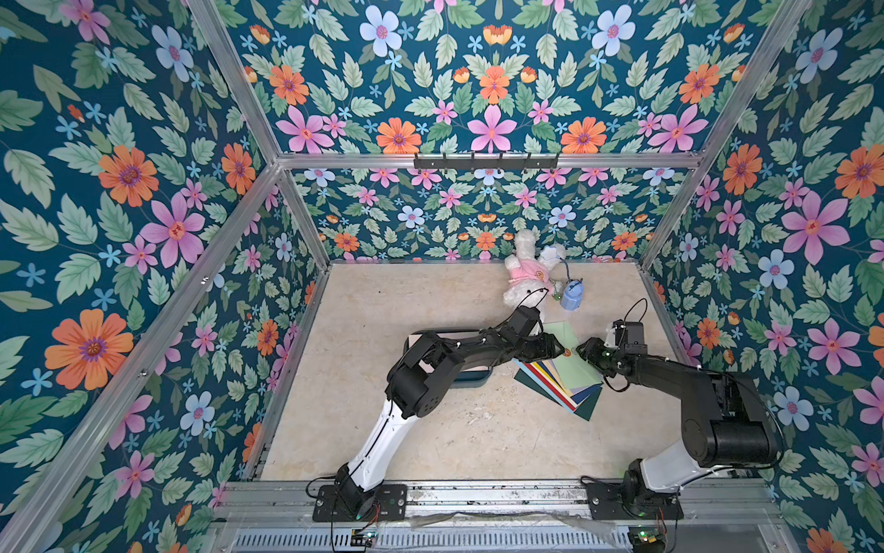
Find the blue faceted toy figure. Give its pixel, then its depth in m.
(574, 290), 1.032 m
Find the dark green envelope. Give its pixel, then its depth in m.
(585, 412), 0.887 m
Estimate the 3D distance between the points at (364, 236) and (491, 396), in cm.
68.8
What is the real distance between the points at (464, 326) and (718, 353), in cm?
71.5
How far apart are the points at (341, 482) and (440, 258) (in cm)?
78.5
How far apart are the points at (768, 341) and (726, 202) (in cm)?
36.8
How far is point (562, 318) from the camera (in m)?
1.072
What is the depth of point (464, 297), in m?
1.121
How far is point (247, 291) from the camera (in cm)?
87.2
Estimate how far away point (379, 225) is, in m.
1.143
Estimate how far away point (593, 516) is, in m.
0.737
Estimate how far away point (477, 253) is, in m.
1.244
